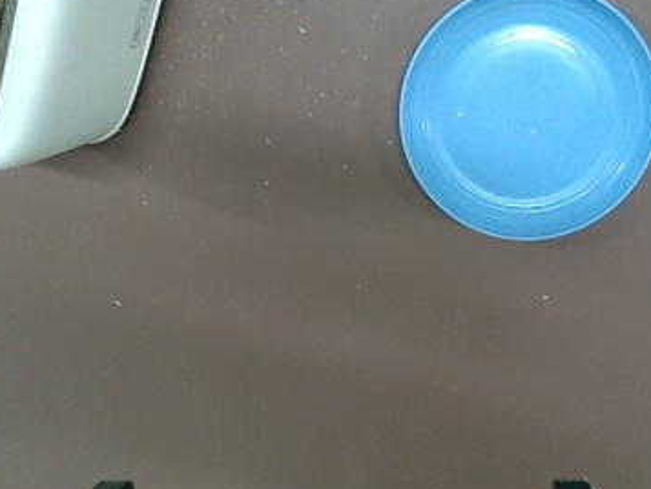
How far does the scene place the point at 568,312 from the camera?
1.958 feet

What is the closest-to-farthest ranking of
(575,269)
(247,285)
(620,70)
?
(620,70) → (575,269) → (247,285)

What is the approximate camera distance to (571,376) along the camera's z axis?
61.6cm

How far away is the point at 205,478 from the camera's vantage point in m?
0.709

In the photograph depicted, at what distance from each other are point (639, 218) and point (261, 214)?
1.037ft

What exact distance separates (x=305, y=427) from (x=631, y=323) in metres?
0.312

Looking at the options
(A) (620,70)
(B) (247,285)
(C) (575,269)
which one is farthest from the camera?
(B) (247,285)

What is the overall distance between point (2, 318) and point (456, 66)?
472 mm

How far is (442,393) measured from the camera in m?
0.640

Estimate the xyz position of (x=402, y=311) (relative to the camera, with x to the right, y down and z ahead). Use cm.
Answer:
(6.8, 5.8, 62.0)

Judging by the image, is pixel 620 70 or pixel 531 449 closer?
pixel 620 70

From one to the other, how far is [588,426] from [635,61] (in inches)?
12.89

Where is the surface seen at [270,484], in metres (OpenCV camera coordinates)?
(-0.052, 0.233, 0.700)

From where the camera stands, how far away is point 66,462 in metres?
0.728

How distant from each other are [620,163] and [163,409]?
469mm

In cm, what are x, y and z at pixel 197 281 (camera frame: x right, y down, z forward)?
(-11.2, 3.3, 64.1)

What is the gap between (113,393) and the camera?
692 mm

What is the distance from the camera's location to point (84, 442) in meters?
0.716

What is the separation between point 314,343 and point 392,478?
158mm

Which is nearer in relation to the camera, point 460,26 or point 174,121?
point 460,26

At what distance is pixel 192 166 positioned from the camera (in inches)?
23.86

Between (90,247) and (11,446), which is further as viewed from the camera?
(11,446)

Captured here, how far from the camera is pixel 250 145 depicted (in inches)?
23.31
